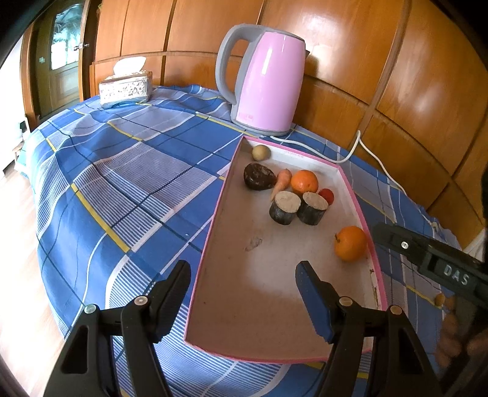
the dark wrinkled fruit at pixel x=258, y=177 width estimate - 4 centimetres
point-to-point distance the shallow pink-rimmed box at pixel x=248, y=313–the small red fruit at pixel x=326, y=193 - 19 centimetres
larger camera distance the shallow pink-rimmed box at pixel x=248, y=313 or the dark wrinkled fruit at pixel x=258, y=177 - the dark wrinkled fruit
